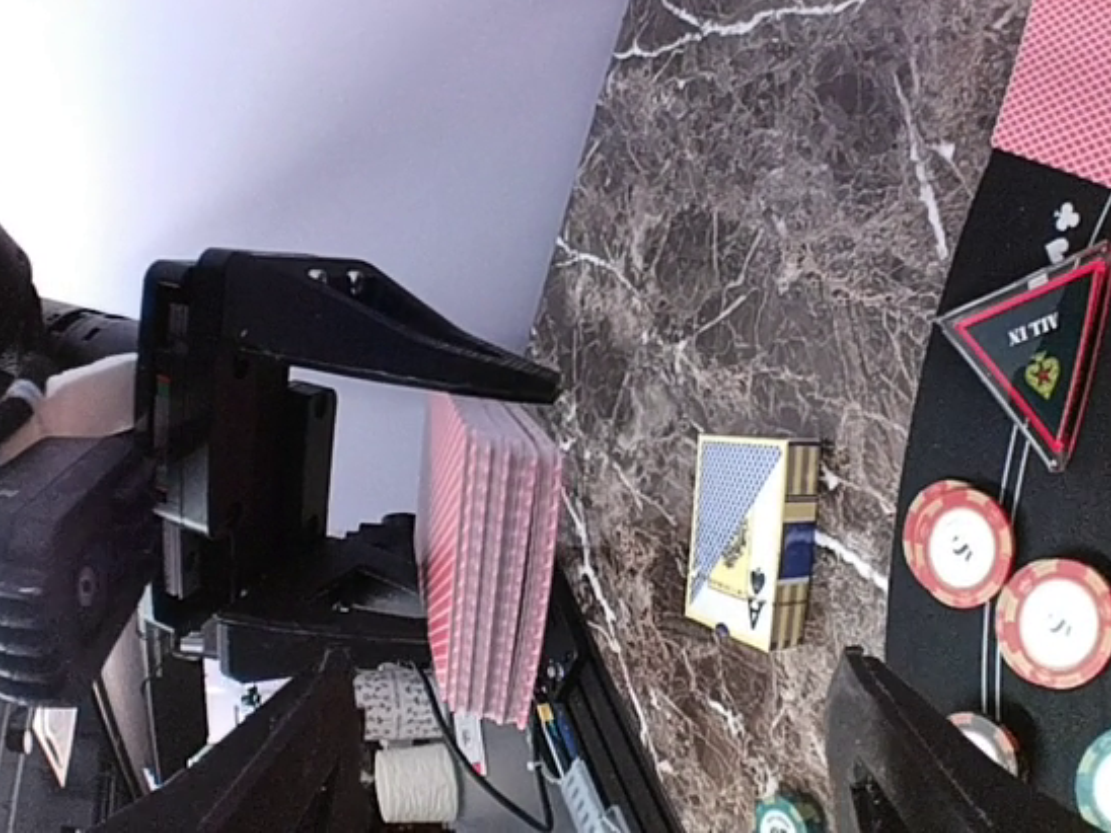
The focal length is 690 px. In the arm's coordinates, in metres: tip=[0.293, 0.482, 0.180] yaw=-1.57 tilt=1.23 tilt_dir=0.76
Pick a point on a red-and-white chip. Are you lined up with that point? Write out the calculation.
Red-and-white chip: pixel (1059, 609)
Where the gripper would land if it went straight down: (1067, 598)
Gap right in the image ~ -0.003 m
Gap up in the image ~ -0.003 m
Image right, in the arm's axes = (cos(yaw), sin(yaw)) = (cos(-1.57), sin(-1.57)) = (0.001, -1.000)
Image up, in the arm's axes = (-sin(yaw), cos(yaw)) = (1.000, 0.001)
Move = gap right * image right + gap up * image up = -0.003 * (0.001, -1.000) + (-0.003) * (1.000, 0.001) = (-0.003, 0.003) m
Target = tip + move = (0.293, 0.482) + (-0.003, 0.003) = (0.290, 0.485) m
Length of the move = sqrt((-0.003)**2 + 0.003**2) = 0.004 m
Lined up (within 0.02 m)? 0.004 < 0.02, so yes
